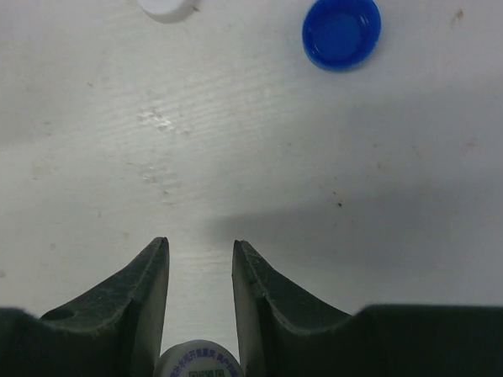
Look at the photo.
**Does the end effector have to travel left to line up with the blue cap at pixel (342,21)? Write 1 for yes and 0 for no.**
0

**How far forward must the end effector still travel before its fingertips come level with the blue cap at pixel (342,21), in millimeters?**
70

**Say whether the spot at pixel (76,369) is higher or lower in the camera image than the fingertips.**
lower

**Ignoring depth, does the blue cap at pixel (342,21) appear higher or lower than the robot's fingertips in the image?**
higher

